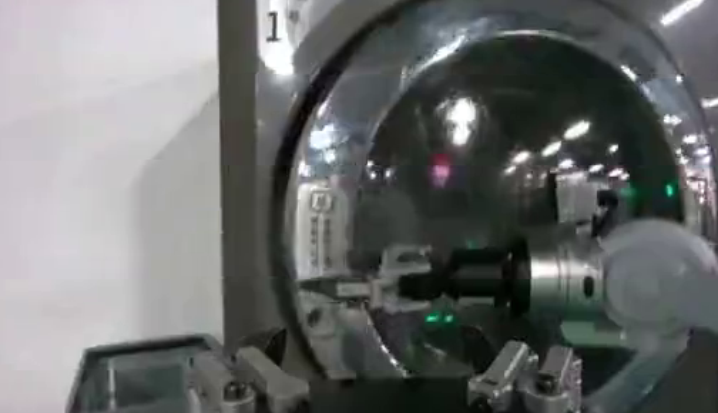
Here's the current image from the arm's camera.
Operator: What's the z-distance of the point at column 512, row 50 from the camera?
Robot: 0.571 m
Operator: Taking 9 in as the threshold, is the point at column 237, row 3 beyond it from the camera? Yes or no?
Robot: Yes
